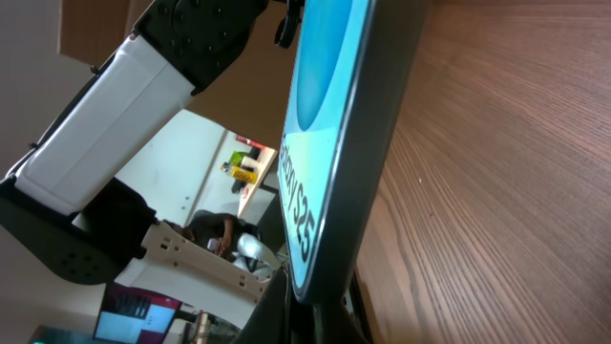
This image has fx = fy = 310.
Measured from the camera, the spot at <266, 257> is 2.382 metres away.
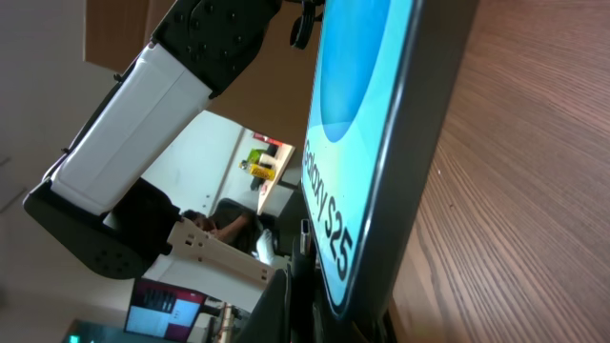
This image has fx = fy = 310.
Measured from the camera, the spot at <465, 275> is 0.375 metres away.
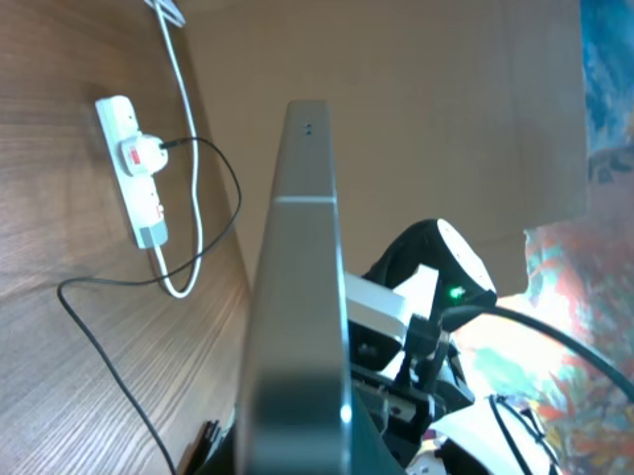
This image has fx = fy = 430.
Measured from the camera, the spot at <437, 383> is 0.318 metres away.
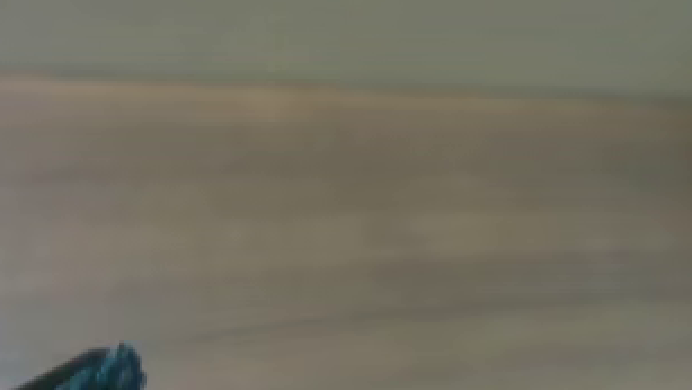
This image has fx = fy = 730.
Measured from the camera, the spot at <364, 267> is 0.522 metres away.
